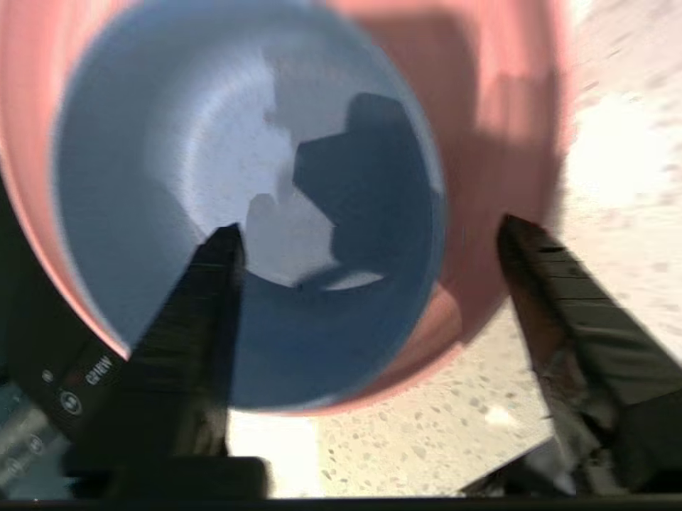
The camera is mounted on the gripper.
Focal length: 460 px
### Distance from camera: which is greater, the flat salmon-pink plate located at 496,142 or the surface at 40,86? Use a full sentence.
Between the surface at 40,86 and the flat salmon-pink plate located at 496,142, the one that lies farther from the camera is the surface at 40,86.

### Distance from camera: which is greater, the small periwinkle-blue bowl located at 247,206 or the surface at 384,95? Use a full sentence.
Between the surface at 384,95 and the small periwinkle-blue bowl located at 247,206, the one that lies farther from the camera is the small periwinkle-blue bowl located at 247,206.

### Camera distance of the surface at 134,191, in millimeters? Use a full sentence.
The surface at 134,191 sits 167mm from the camera.

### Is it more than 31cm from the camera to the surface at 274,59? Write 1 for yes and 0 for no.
0

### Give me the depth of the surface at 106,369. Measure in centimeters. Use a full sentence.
The camera sees the surface at 106,369 at a depth of 21.7cm.

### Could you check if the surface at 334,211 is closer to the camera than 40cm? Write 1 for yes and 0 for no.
1

